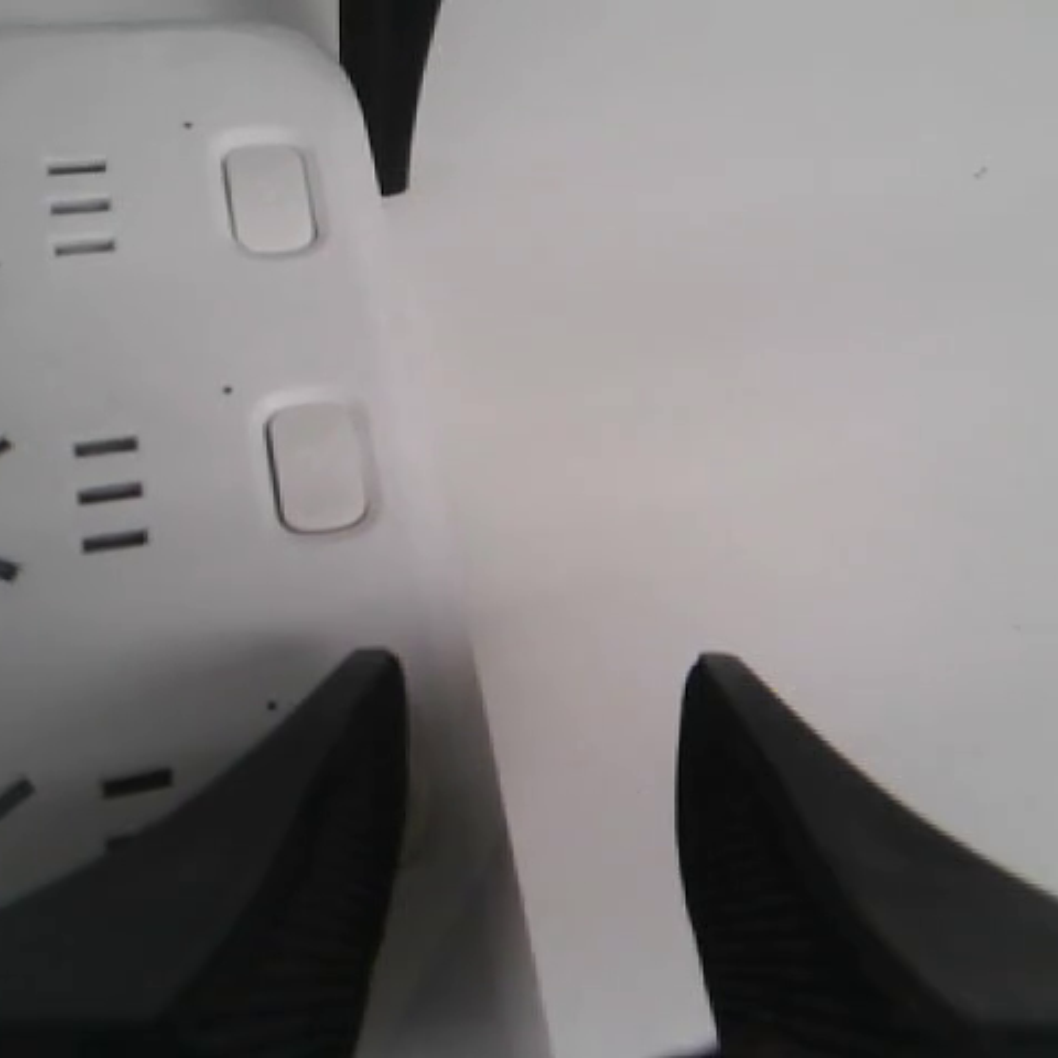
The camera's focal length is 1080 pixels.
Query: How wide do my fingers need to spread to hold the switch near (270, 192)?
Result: Edge to edge, the switch near (270, 192) spans 0.011 m.
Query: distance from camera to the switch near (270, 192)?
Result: The distance from the camera to the switch near (270, 192) is 0.157 m.
